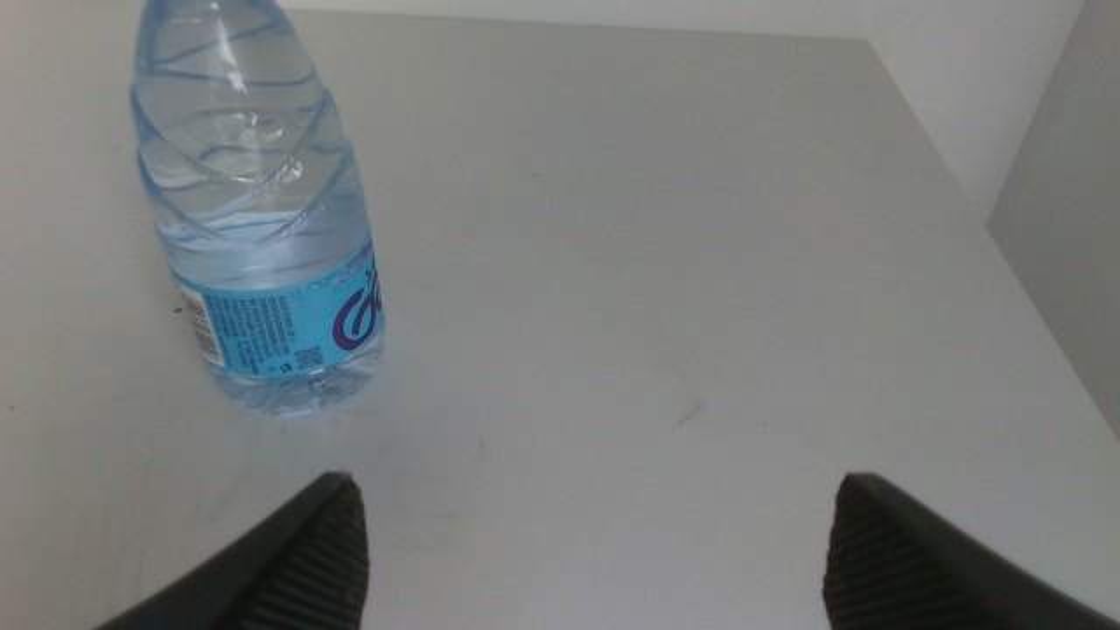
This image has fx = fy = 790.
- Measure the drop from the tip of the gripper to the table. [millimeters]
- approx. 121mm
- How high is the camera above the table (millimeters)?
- approx. 222mm
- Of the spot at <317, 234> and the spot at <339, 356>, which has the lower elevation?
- the spot at <339, 356>
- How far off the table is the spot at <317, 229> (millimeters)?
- approx. 79mm
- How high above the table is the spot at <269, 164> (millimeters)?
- approx. 103mm
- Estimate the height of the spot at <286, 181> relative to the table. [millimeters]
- approx. 97mm
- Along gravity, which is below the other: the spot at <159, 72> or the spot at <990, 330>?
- the spot at <990, 330>
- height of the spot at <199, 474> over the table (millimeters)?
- approx. 0mm
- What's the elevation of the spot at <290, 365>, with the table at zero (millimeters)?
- approx. 31mm
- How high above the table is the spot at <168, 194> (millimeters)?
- approx. 95mm
